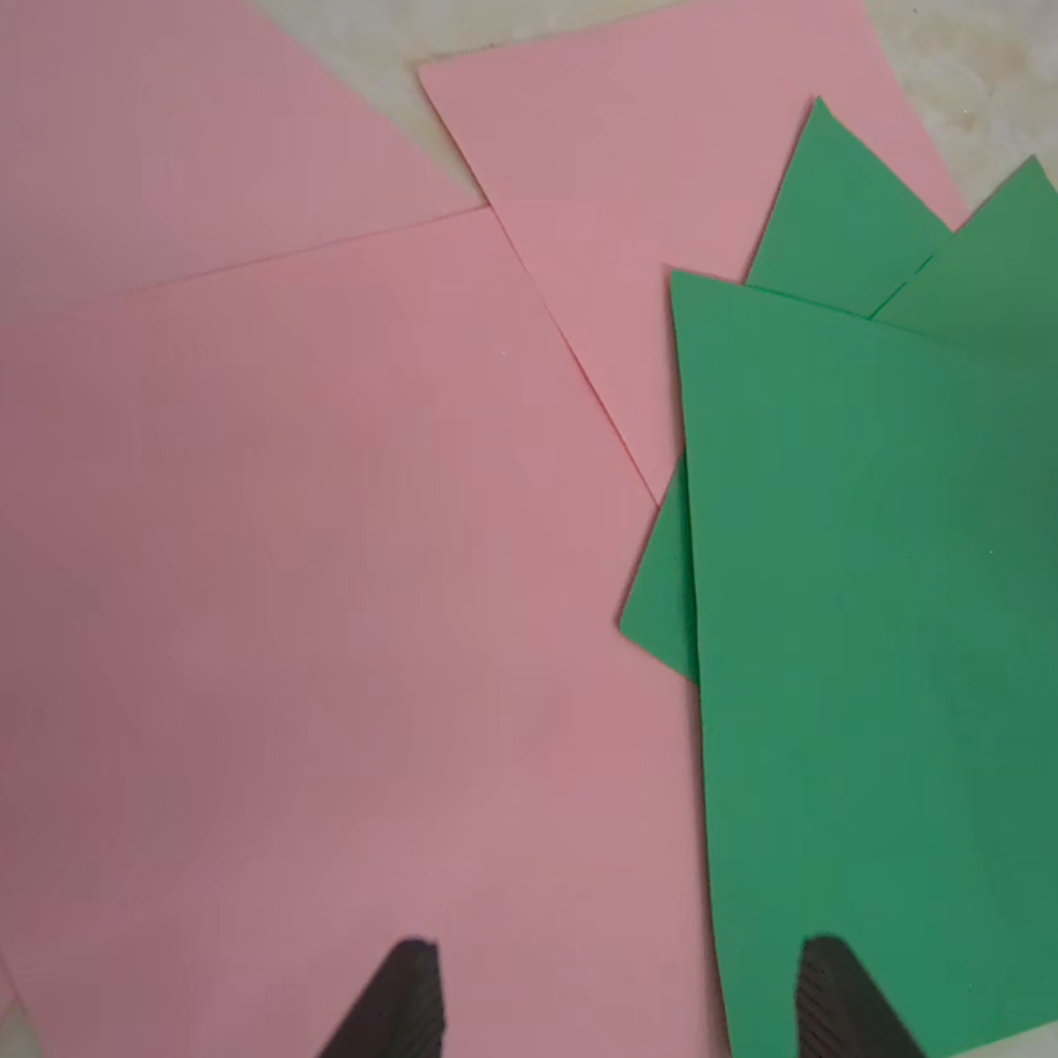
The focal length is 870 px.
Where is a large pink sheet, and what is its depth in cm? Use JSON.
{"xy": [237, 532], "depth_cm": 16.6}
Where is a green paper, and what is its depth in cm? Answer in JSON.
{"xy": [959, 644], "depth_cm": 26.1}
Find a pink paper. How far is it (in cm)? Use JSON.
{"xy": [624, 129], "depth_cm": 24.3}
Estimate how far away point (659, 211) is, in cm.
24.3
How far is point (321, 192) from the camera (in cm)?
19.1
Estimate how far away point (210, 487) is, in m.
0.17
